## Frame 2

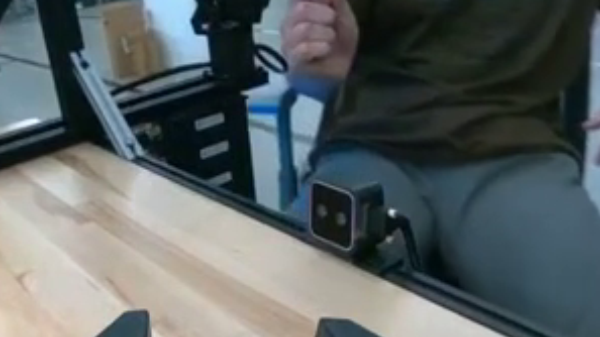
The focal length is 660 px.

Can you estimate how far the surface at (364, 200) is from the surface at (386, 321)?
3.3 inches
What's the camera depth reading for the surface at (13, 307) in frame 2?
16.7 inches
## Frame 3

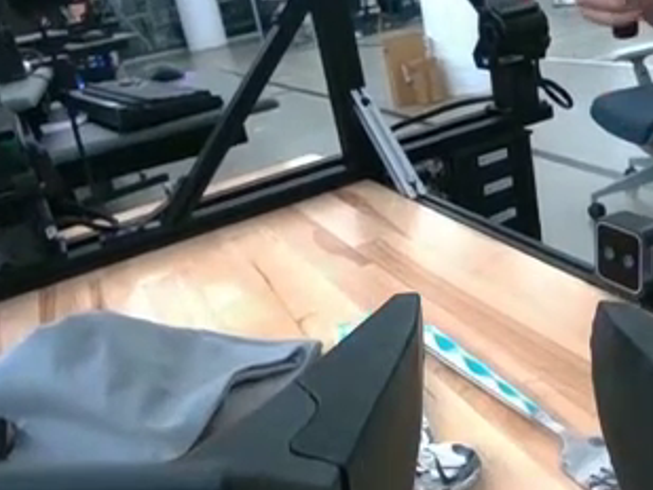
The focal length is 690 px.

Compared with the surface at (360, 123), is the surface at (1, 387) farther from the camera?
no
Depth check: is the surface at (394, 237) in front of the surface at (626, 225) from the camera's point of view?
no
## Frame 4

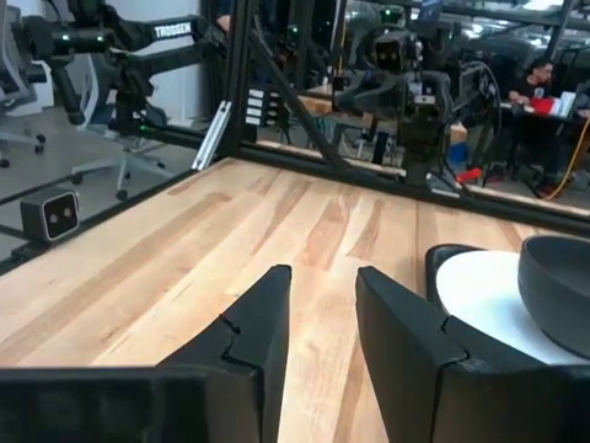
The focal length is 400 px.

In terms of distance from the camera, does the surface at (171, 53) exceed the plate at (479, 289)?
yes
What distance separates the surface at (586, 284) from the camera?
15.6 inches
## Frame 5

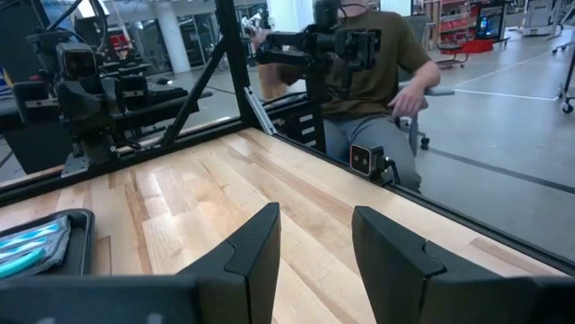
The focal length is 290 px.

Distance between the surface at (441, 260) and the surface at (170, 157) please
26.5 inches
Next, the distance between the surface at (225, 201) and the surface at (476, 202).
68.8 inches
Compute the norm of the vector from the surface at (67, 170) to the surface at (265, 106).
19.8 inches
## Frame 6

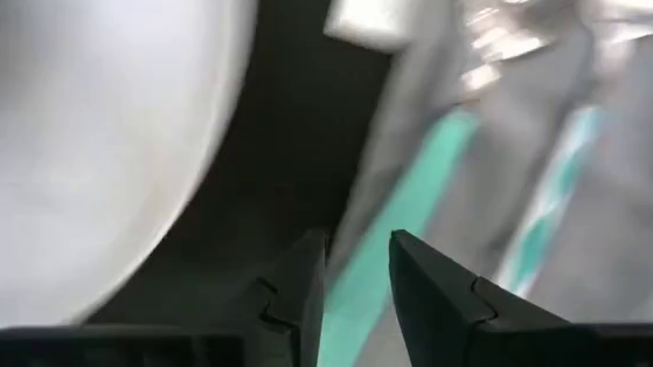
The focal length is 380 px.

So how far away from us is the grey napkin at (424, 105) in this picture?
5.6 inches
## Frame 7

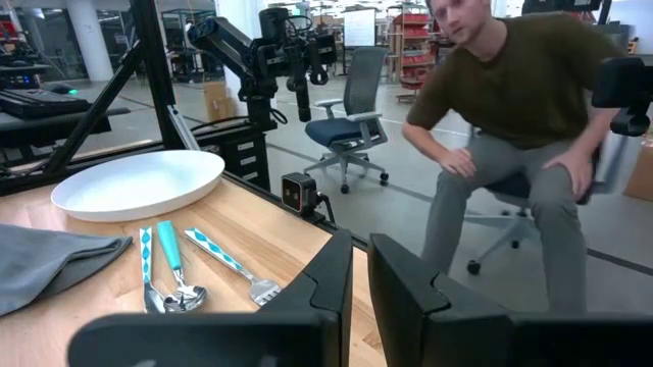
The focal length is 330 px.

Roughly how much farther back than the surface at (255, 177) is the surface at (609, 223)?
43.9 inches
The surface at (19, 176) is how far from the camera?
22.1 inches
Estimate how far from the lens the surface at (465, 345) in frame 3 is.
17.3 inches
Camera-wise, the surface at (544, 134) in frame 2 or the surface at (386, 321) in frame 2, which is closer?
the surface at (386, 321) in frame 2
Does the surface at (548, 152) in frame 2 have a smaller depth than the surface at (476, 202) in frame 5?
yes
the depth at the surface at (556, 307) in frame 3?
17.9 inches
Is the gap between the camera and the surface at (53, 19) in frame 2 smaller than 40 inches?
yes
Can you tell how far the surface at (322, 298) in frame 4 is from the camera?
15.9 inches
